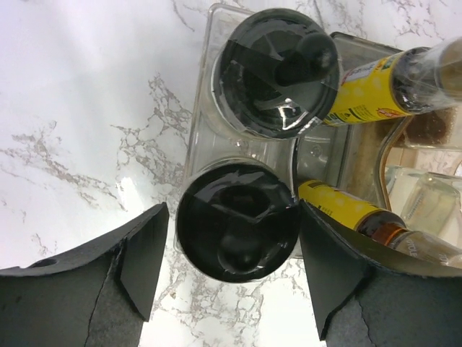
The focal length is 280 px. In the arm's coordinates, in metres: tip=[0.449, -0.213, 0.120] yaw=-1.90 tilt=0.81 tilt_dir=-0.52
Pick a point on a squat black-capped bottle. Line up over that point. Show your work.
Squat black-capped bottle: at (237, 221)
Spot straight below the gripper: (231, 209)
Gap right in the image ≈ 0.000 m
Gap up in the image ≈ -0.002 m
Image right, in the arm's axes = (cos(yaw), sin(yaw)) = (cos(-1.90), sin(-1.90)) = (-0.323, -0.946)
Image up, in the arm's axes = (-sin(yaw), cos(yaw)) = (0.946, -0.323)
Move = gap right · image right + gap up · image up = 0.000 · (-0.323, -0.946) + (-0.002) · (0.946, -0.323) = (-0.002, 0.001) m
Goal = tip + move = (0.449, -0.213) + (-0.002, 0.001) = (0.447, -0.212) m
Distance to move = √((-0.002)² + 0.001²) = 0.002 m
Lined up already (within 0.02 m)? 0.002 < 0.02, so yes
